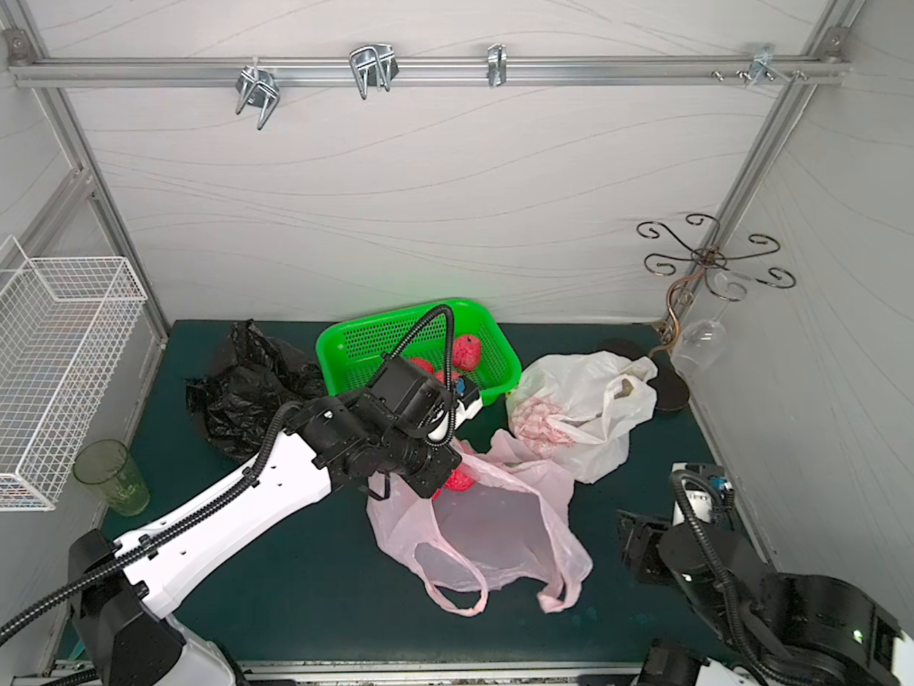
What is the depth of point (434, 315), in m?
0.57
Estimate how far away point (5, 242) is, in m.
0.73
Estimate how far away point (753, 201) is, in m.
1.00
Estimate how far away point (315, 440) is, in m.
0.50
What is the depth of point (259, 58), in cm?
79.8
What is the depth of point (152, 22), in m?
0.80
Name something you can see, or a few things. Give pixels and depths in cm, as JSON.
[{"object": "black plastic bag", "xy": [239, 399], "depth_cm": 97.7}, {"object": "green translucent cup", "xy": [105, 462], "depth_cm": 85.5}, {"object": "clear glass on stand", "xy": [703, 340], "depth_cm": 89.6}, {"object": "bronze curled hook stand", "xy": [703, 245], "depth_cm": 109.7}, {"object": "small metal hook", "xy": [497, 72], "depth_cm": 80.3}, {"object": "green plastic basket", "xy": [355, 350], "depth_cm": 115.8}]
